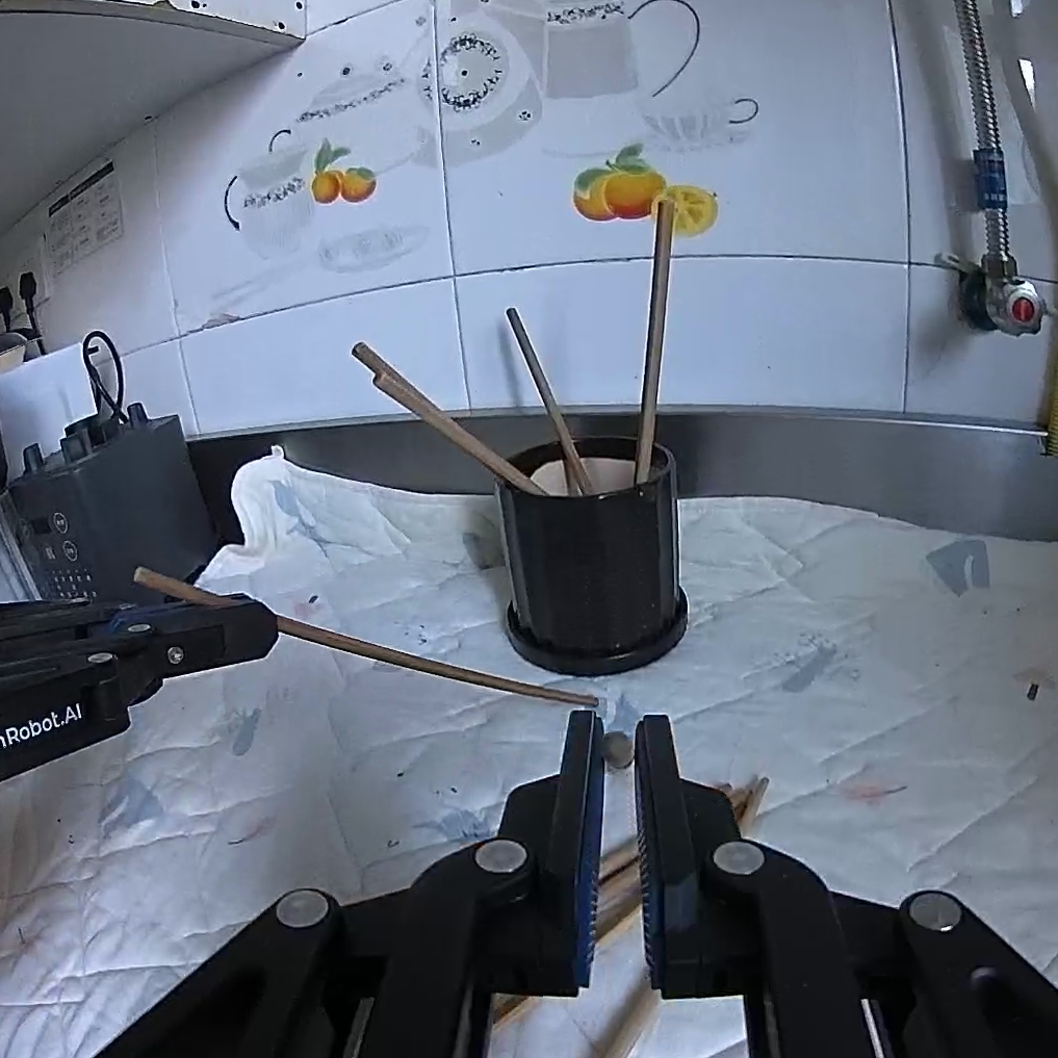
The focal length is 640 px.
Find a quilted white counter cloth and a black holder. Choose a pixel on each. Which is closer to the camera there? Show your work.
Quilted white counter cloth: pixel (1039, 731), depth ~ 27.8 cm
Black holder: pixel (595, 562), depth ~ 34.0 cm
Depths: 27.8 < 34.0
Closer to the camera: quilted white counter cloth
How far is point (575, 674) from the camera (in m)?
0.37
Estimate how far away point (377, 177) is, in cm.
41.4
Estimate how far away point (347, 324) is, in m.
0.48
